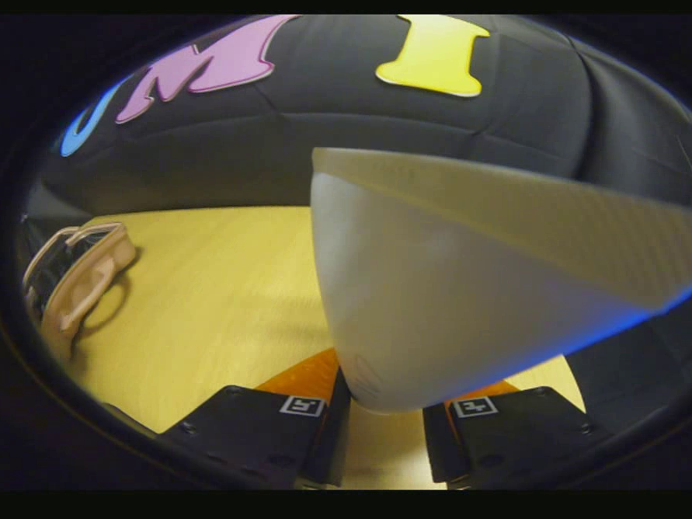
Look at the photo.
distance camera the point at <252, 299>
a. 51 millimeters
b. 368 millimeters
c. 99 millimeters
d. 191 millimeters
d

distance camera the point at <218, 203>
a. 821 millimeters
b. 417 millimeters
b

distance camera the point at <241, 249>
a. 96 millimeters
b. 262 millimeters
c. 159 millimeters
b

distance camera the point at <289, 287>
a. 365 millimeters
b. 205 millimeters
b

